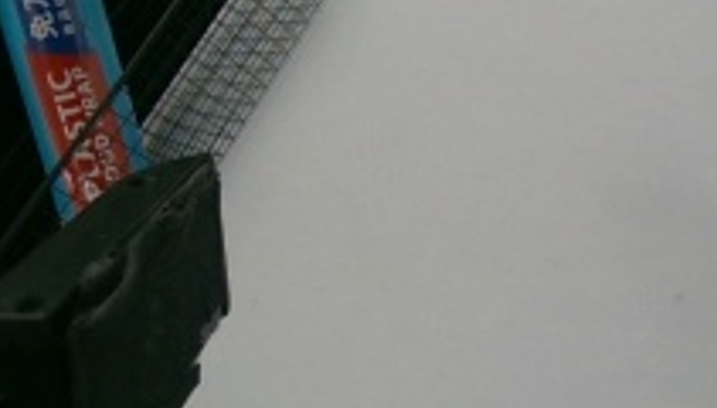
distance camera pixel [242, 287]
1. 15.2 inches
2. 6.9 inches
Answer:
1.
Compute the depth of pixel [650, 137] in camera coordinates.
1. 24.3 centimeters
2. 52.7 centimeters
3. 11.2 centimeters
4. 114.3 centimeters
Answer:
1.
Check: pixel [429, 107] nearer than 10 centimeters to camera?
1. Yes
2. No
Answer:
2.
